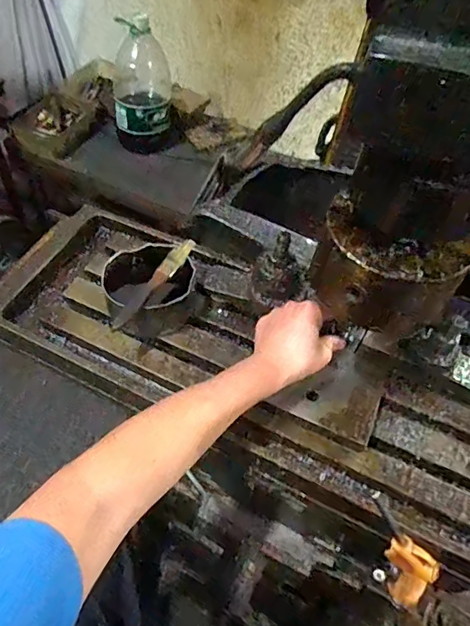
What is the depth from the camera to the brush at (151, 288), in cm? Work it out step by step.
Edges: (192, 240), (115, 329)
Real size across the view ≈ 13.6 cm
Apparent size = √((192 − 115)² + (329 − 240)²) = 118 px
Focal length ≈ 470 px
Distance from the camera = focal length × real size ÷ apparent size = 470 × 13.6 ÷ 118 = 54.2 cm
